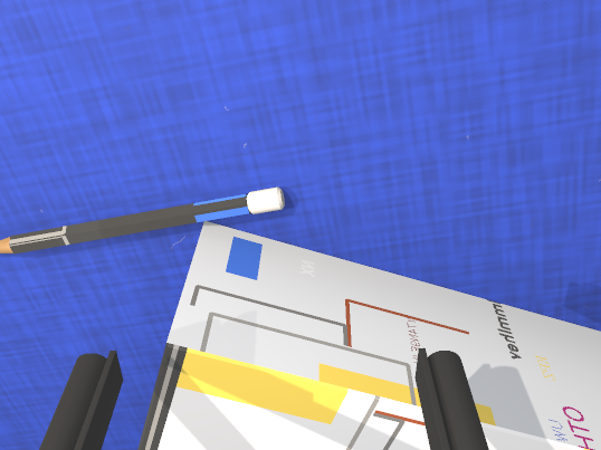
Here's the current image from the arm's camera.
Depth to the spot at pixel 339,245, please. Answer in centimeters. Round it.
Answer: The spot at pixel 339,245 sits about 23 centimeters away.
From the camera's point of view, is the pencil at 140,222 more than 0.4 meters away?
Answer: no
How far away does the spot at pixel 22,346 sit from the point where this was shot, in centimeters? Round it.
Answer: 26 centimeters from the camera.
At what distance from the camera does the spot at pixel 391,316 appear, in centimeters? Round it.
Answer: Looks like 21 centimeters.
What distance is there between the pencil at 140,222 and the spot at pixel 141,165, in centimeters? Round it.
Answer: The distance is about 2 centimeters.
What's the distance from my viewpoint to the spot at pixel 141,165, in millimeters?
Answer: About 211 millimeters.
